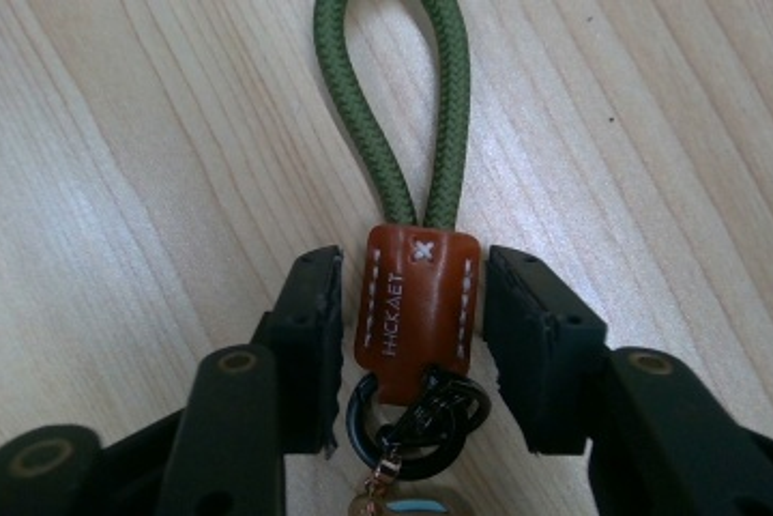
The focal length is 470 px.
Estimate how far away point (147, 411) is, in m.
0.115
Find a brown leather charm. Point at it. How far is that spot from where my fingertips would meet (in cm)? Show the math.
Where the fingertips would meet: at (411, 284), depth ≈ 11.2 cm
Brown leather charm: at (417, 295), depth ≈ 9.8 cm
Forward = object depth − fingertip depth = 9.8 − 11.2 = -1.4 cm
Right of the fingertips ≈ 0.0 cm
Down from the fingertips ≈ 0.1 cm
Total distance = √(forward² + right² + down²) = √((-1.4)² + 0.0² + 0.1²) = 1.4 cm
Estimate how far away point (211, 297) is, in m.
0.114
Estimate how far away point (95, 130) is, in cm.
11.4
